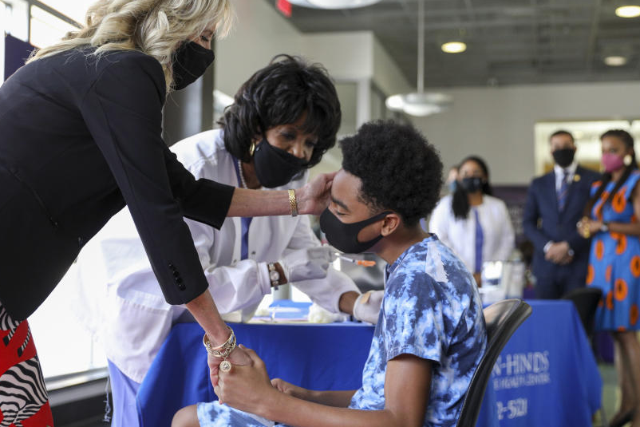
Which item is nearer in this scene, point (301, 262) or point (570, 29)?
point (301, 262)

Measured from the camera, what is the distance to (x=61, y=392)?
4.15 m

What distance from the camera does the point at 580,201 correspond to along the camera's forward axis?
462 centimetres

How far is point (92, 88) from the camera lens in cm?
125

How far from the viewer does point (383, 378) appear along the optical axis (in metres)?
1.31

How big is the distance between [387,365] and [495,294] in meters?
1.69

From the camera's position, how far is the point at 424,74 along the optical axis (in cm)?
1165

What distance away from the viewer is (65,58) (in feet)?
4.28

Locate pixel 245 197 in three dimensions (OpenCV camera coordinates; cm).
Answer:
(-18, -4, 174)

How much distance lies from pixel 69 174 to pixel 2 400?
401mm

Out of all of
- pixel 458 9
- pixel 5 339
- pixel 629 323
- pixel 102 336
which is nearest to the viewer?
pixel 5 339

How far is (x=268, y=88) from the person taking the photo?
6.81 ft

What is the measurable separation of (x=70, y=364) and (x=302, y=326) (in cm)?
317

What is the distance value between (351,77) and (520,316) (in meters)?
8.24

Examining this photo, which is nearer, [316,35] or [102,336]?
[102,336]

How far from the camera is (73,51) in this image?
1318 millimetres

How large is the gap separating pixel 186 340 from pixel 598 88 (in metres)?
11.4

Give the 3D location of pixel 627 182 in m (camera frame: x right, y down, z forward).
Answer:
(1.78, -0.18, 4.16)

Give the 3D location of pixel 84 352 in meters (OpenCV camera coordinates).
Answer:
(-1.57, 0.93, 4.72)

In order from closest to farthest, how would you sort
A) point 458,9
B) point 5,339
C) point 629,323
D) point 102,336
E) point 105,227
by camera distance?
point 5,339, point 102,336, point 105,227, point 629,323, point 458,9

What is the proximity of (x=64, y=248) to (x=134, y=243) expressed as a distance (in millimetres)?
554

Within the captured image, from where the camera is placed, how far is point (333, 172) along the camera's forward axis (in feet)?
5.49

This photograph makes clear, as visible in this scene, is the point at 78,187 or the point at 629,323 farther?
the point at 629,323
